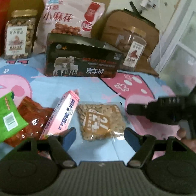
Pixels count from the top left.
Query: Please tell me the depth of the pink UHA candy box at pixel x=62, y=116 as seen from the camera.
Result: 136 mm
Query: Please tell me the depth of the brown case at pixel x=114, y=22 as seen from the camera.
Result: 390 mm
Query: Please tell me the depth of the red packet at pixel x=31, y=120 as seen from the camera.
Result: 132 mm
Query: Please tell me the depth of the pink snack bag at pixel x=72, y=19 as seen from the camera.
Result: 285 mm
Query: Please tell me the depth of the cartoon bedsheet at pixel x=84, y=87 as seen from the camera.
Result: 243 mm
